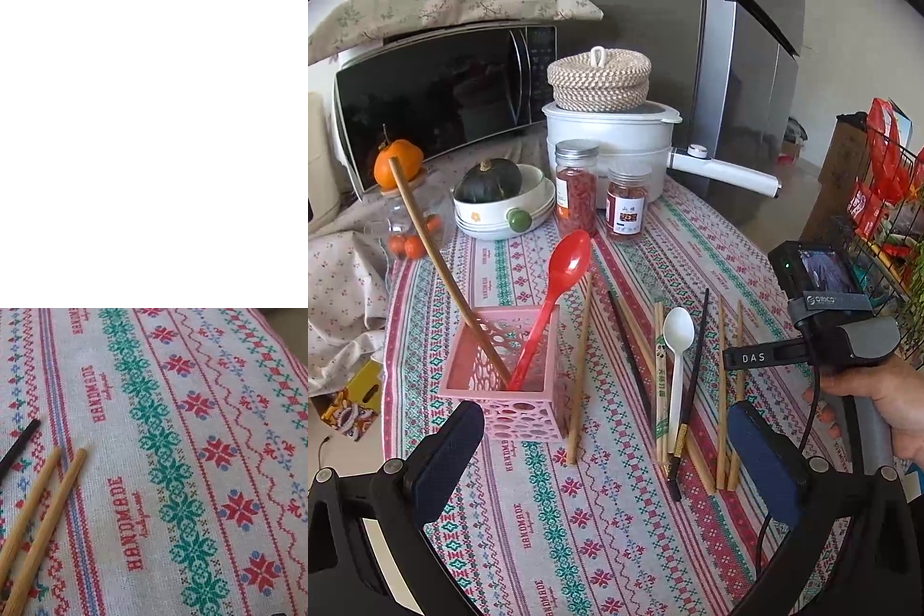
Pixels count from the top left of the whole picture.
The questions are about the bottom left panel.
Input: What distance separates the patterned tablecloth at pixel x=213, y=455 from the camera? [cm] Digits only.
Output: 14.2
Input: How far into the scene is the point at x=88, y=396, counting from the camera? [cm] Digits only.
Output: 15.5
Input: How far does the camera sit from the point at x=119, y=518? [cm] Digits only.
Output: 12.4
Input: How far does the point at x=68, y=511 lie from the point of view of this shot? [cm] Digits only.
Output: 12.5
Input: Checking: how far is the point at x=14, y=525 from my camera right now? [cm] Digits only.
Output: 11.8
Input: how about the point at x=86, y=486, is it farther than 22 cm from the camera
Reply YES or NO.
Output: NO
Input: Does the point at x=112, y=530 appear closer to the camera than the point at x=251, y=376 in this picture? Reply YES or NO.
Output: YES
Input: What distance is there between the patterned tablecloth at pixel x=213, y=455 and the point at x=112, y=530? [cm] Digits only.
Output: 5.6
